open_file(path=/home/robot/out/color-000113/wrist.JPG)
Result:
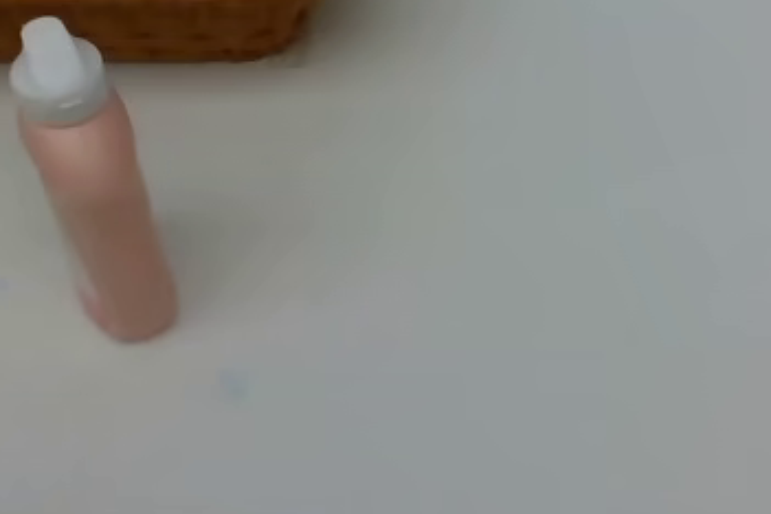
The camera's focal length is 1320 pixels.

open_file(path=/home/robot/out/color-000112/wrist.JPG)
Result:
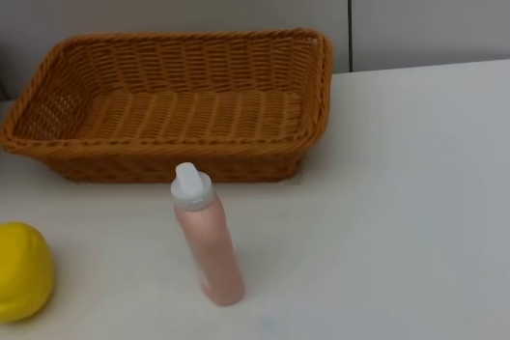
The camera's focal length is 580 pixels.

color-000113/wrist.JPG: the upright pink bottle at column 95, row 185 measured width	0.029 metres
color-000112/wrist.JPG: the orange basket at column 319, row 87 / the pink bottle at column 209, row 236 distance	0.225 metres
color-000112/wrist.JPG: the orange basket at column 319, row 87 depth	0.557 metres
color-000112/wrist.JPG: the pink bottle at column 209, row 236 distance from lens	0.403 metres
